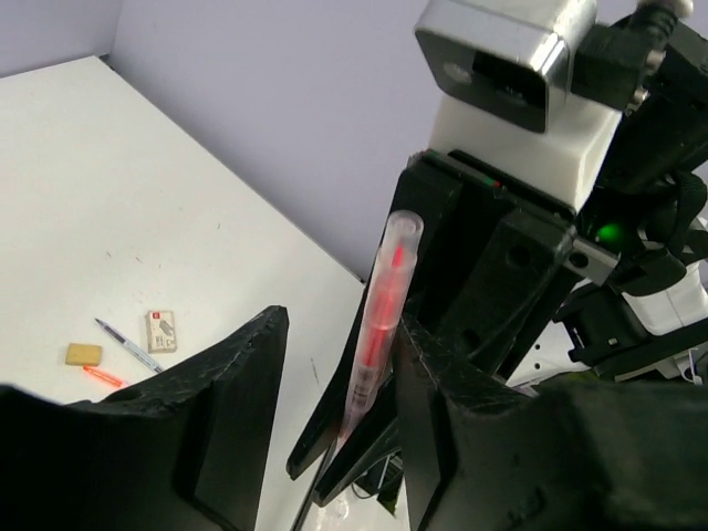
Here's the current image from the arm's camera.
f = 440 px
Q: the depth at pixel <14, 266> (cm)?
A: 50.4 centimeters
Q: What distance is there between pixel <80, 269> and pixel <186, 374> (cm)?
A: 55.6 centimeters
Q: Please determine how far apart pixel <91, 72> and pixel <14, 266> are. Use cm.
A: 40.2 centimeters
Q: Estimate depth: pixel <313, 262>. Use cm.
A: 79.8 centimeters
